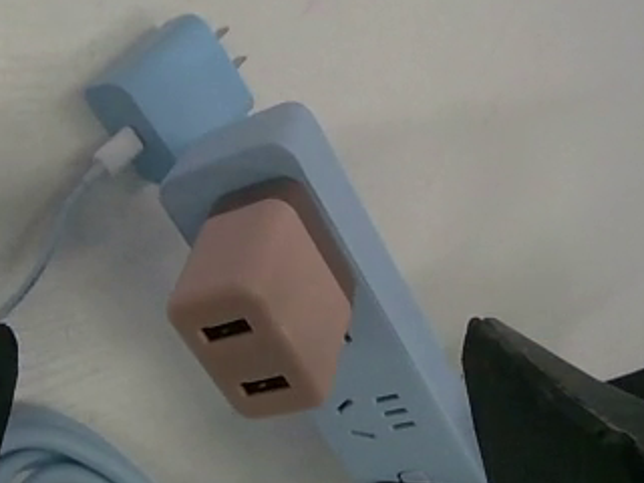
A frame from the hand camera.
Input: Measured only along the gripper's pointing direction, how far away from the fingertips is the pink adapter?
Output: 14 millimeters.
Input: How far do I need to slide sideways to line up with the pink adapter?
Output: Right 2 millimeters.
